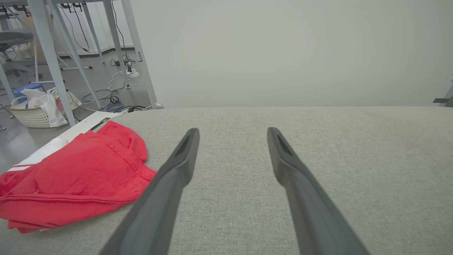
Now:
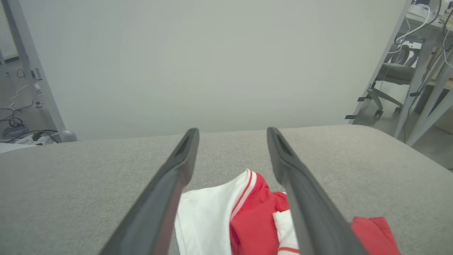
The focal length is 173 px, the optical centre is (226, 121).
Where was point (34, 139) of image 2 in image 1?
[129, 111]
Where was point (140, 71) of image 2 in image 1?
[216, 51]
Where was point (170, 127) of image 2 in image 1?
[238, 103]
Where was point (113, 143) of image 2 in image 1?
[200, 110]
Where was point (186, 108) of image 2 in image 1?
[254, 85]
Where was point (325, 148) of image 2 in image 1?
[411, 126]
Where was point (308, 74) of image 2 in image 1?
[393, 47]
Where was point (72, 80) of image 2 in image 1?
[164, 61]
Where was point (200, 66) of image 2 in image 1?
[271, 43]
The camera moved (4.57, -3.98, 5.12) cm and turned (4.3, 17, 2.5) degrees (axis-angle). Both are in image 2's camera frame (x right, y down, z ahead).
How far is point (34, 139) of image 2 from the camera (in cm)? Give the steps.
Match in image 1: (129, 111)
Lens distortion: too large to triangulate
Depth ≈ 82.0 cm
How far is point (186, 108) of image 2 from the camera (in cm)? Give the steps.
Match in image 1: (254, 85)
Lens distortion: small
Corrected for the turn = (254, 85) rotated by (-4.3, -17, -2.5) degrees = (201, 98)
Parallax in x = 201 - 186 = 15 px
Pixels from centre = 201 - 226 = -25 px
Depth = (focal length * move right - pixels from centre * move ahead) / parallax = (173 * 4.57 - (-25) * 5.12) / 15 = (790.61 - (-128)) / 15 = 918.61 / 15 = 61.2 cm
